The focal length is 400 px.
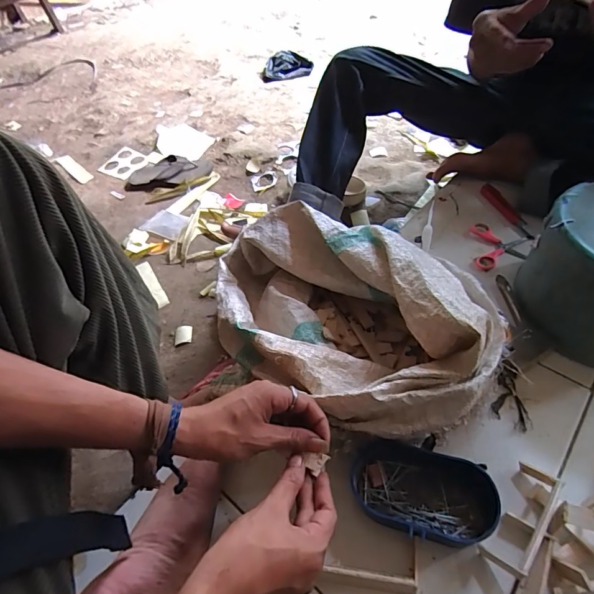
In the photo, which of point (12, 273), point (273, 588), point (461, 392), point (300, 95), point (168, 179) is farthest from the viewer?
point (300, 95)

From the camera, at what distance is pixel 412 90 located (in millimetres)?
802

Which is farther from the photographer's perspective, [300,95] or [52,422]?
[300,95]

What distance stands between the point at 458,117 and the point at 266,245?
0.532m

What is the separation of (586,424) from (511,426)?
0.318 feet

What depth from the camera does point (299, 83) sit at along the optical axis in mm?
1501

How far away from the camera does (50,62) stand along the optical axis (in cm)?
200.4

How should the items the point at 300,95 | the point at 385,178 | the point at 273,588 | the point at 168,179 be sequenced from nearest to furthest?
1. the point at 273,588
2. the point at 385,178
3. the point at 168,179
4. the point at 300,95

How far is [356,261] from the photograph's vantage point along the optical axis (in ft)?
1.816

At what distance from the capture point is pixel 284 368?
47.7 cm

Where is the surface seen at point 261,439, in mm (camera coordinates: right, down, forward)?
(-31, 132, 387)

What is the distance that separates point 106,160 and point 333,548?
137.1cm

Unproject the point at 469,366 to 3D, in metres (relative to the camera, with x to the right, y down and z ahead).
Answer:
(0.185, 0.072, 0.413)

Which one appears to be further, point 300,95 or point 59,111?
point 59,111

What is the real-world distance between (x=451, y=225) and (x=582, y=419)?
410 mm

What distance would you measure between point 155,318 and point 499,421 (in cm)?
51.0

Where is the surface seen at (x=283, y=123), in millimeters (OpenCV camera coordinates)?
(-39, -588, 1324)

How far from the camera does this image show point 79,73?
6.004ft

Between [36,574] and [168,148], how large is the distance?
1294 millimetres

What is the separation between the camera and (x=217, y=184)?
1.218m

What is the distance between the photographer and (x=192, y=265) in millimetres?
1018

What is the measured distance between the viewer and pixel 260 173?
120.9 cm

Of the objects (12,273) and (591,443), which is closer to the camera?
(12,273)
